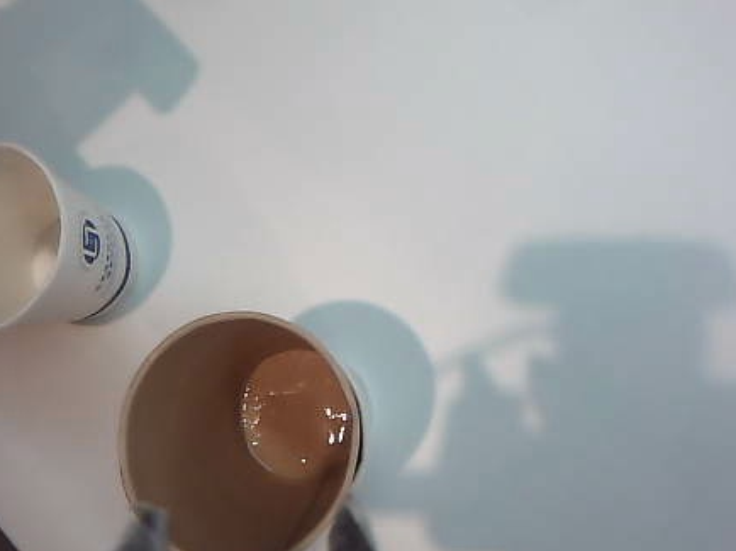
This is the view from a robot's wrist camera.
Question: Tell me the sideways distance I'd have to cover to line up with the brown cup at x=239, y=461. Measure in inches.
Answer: Left by 1.1 in

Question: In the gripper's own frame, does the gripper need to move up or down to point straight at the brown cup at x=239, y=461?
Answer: Down

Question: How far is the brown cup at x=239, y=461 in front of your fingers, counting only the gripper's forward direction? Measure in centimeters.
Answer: 14.4 cm

